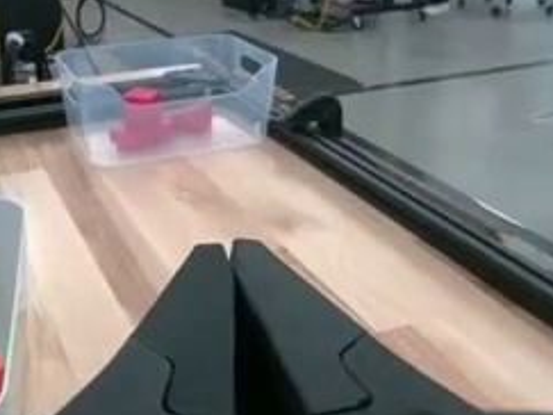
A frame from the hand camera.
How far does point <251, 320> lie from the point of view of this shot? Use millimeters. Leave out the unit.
82
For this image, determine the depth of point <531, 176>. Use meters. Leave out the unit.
2.81
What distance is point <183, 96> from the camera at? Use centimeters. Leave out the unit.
80
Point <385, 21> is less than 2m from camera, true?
No.
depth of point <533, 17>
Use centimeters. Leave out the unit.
518
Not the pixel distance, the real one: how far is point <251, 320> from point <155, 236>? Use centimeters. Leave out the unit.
47
